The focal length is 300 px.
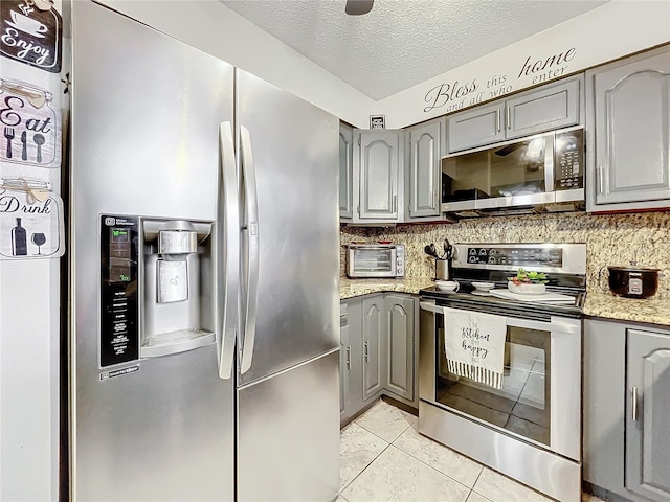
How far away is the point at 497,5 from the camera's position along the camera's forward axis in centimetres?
177

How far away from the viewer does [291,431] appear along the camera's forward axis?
1.19 m

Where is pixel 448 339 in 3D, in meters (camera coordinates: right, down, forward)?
(0.69, 0.53, 1.79)

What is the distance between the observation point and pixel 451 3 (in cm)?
174

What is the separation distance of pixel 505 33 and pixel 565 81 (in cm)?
59

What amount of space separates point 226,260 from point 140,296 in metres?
0.24

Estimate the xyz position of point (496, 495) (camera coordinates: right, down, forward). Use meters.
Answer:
(0.82, 1.24, 1.50)

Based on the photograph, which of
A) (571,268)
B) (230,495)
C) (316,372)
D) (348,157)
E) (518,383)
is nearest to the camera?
(230,495)

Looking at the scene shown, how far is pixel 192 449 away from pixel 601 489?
195 cm

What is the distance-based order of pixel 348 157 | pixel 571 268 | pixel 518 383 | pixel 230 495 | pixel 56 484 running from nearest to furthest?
pixel 56 484
pixel 230 495
pixel 518 383
pixel 571 268
pixel 348 157

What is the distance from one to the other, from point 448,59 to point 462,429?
261 centimetres

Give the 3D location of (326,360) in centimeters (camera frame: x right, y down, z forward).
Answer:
(-4, 50, 134)

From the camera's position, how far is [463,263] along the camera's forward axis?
234 cm

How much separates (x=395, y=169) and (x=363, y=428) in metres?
2.01

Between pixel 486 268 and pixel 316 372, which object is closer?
pixel 316 372

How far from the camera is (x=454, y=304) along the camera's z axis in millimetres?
1785

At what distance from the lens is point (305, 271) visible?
122 cm

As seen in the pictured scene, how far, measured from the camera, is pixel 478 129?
2072mm

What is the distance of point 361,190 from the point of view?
2.49 m

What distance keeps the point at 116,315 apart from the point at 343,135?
80.2 inches

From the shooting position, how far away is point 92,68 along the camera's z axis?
0.73m

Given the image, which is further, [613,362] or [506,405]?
[506,405]

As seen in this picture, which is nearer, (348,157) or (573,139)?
(573,139)
